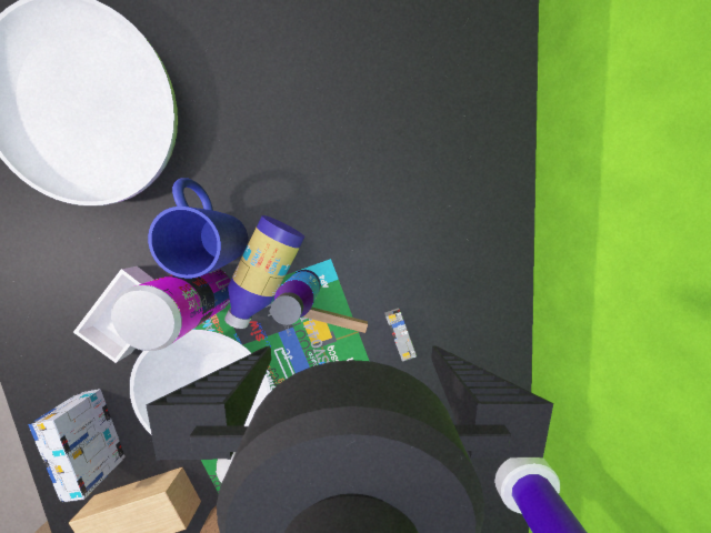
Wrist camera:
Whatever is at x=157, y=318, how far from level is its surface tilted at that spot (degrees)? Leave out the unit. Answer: 0
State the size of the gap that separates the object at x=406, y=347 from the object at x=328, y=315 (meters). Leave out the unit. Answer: 0.03
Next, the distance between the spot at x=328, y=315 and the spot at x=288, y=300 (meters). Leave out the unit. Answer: 0.11
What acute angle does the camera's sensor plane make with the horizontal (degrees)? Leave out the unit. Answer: 10
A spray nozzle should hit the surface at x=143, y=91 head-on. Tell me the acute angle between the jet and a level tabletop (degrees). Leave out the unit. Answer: 90
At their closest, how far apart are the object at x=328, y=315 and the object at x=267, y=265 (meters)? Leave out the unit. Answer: 0.04
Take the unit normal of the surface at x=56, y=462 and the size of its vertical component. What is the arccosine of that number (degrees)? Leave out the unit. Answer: 0
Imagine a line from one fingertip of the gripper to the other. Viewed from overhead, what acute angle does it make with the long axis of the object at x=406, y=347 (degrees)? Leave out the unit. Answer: 69
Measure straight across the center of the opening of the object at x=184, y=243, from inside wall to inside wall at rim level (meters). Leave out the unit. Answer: 0.07
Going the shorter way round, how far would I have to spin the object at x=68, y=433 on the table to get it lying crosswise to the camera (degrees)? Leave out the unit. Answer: 80
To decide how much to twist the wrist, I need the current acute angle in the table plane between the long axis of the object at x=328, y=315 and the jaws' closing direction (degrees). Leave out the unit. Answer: 15
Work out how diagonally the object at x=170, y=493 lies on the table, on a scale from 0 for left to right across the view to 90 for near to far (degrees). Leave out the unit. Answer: 20
